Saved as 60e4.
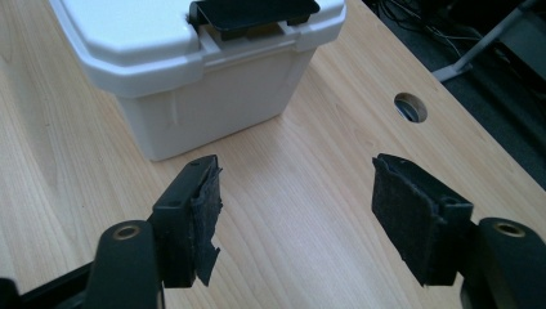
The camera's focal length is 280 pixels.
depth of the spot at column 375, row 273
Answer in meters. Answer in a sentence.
It's roughly 0.262 metres from the lens.
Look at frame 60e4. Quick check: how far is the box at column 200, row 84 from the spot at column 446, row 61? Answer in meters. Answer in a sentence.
It's about 1.764 metres.
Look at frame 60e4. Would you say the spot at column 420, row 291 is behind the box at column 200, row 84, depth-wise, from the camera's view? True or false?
true
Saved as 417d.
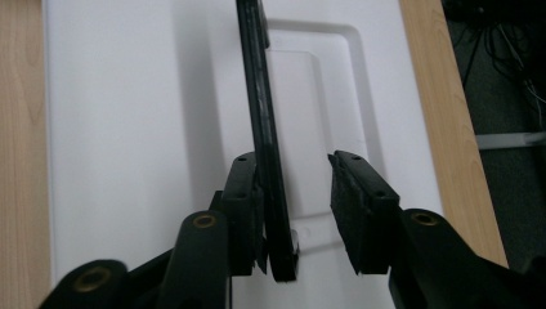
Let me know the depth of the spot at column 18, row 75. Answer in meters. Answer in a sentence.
It's roughly 0.226 metres from the lens.
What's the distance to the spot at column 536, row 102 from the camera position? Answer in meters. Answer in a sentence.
It's 1.411 metres away.
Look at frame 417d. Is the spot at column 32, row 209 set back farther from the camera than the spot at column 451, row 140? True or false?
false
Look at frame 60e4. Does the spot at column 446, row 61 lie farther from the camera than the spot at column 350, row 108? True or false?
true
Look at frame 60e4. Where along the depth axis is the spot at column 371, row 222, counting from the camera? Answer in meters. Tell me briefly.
Estimated at 0.284 metres.
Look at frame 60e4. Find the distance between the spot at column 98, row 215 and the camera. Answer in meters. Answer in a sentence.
That's 0.230 metres.
